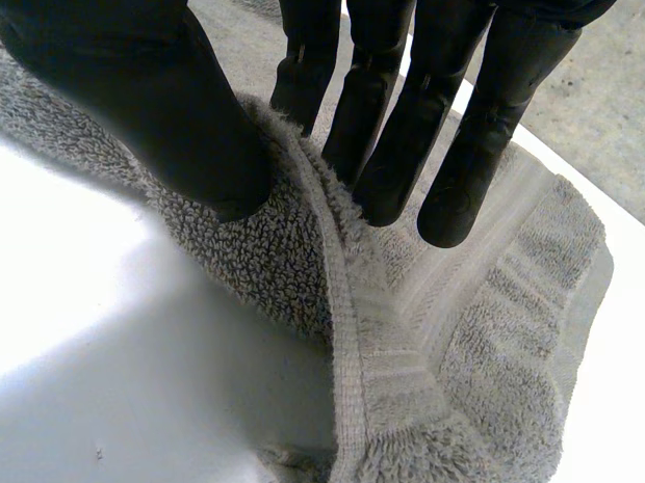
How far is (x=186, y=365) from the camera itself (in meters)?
0.131

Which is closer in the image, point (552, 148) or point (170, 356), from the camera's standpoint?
point (170, 356)

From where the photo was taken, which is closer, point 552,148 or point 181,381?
point 181,381

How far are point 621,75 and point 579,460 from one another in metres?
0.523

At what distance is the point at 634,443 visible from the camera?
21.5 centimetres

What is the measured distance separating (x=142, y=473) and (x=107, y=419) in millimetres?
18

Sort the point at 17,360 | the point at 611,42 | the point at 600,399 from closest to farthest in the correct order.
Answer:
the point at 17,360 < the point at 600,399 < the point at 611,42

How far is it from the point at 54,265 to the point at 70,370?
0.036 m

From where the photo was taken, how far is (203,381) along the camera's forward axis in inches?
5.13

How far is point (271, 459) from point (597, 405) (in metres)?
0.190

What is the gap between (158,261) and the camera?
0.146 meters

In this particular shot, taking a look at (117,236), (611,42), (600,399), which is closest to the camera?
(117,236)

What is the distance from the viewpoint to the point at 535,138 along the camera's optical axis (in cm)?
58.4

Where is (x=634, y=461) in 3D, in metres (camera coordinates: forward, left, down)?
(0.205, -0.154, 0.109)

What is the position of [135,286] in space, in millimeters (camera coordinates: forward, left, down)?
(138, 63, 15)

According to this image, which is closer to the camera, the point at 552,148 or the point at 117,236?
the point at 117,236

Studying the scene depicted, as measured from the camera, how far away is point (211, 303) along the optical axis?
14.5 cm

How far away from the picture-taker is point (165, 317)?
13.6cm

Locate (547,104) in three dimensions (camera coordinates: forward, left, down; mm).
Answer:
(573, -317, -194)

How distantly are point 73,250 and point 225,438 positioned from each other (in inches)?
3.12

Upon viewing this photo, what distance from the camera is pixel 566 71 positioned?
0.547m

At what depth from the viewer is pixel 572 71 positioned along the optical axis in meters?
0.544

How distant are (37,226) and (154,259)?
3.9 cm
